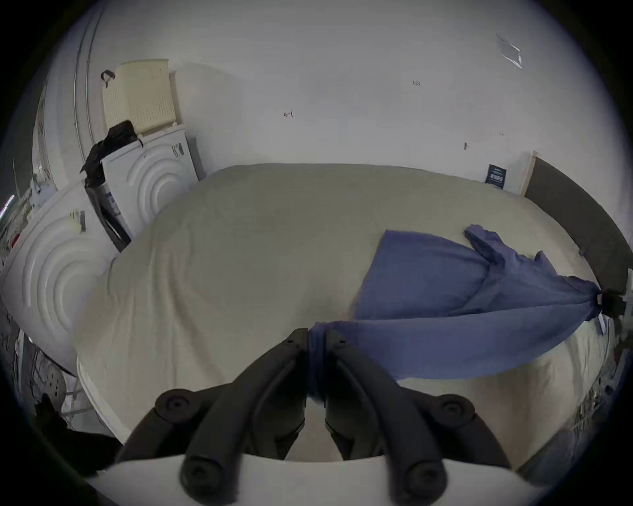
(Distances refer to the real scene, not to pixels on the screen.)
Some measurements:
I'm wondering how far point <240, 282> is from point <198, 153>. 43.8 inches or so.
Point <204, 316> further away than point <361, 179>? No.
In three-dimensional space, how far apart are point <165, 259> and point <361, 179>? I get 27.1 inches.
Need depth of point <283, 156> from the camera. Looks like 36.2 inches.
Estimate the real-world distance between point <204, 316> and point <283, 156>. I get 36.1 inches.
the depth at point <240, 282>? Roughly 12.1 inches from the viewpoint.
Compute the depth of point <339, 173> in camera coordinates. Looks like 28.6 inches.
Are the camera and point <165, 259> less than 10 inches apart? No.
